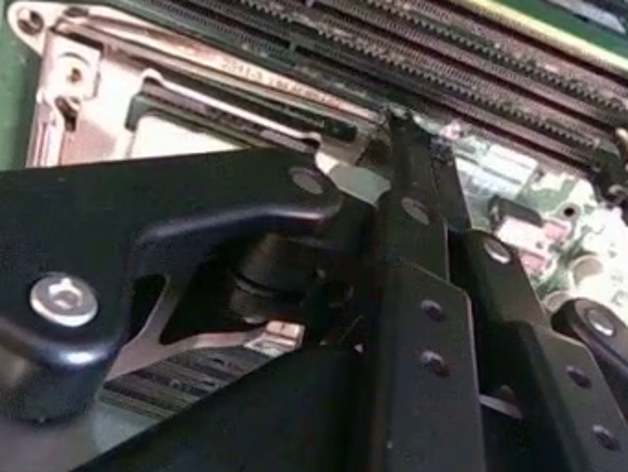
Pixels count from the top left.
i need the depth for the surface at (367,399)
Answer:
The depth is 7.6 cm.
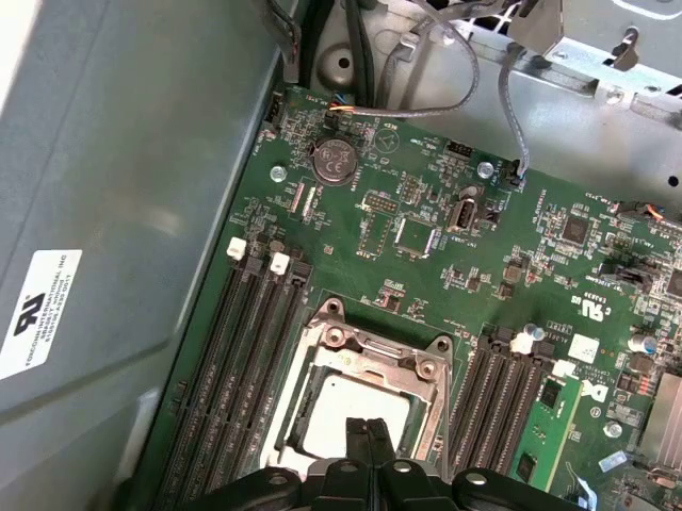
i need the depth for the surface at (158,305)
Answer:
The depth is 16.4 cm.
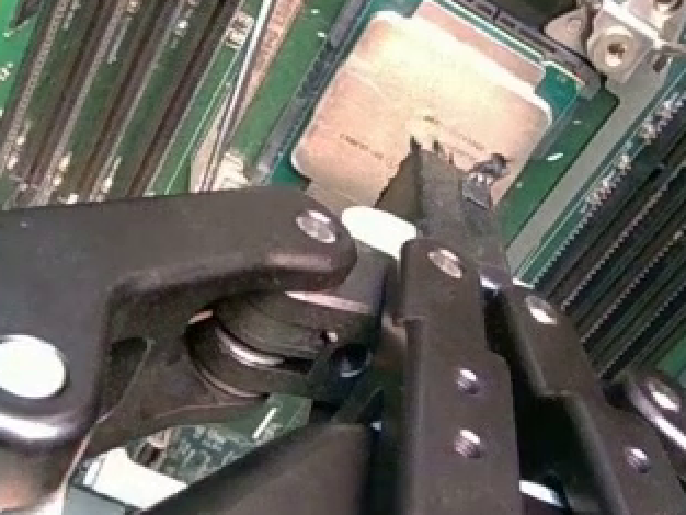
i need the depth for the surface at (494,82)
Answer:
The depth is 16.8 cm.
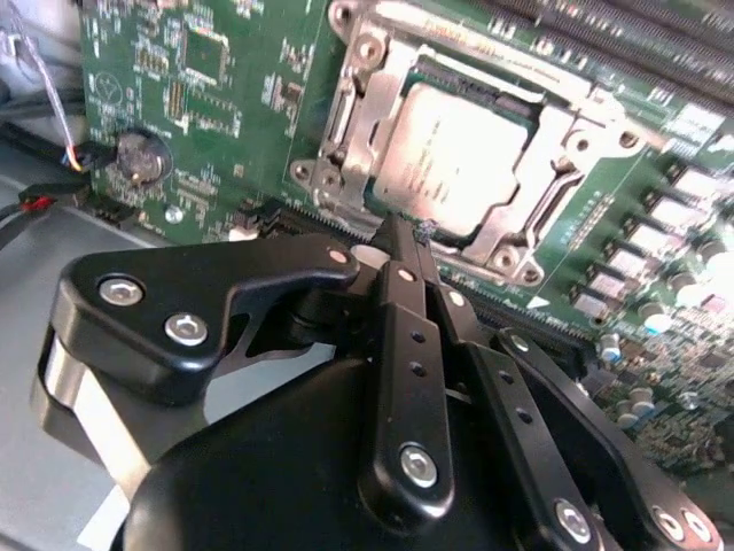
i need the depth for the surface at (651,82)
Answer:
The depth is 12.4 cm.
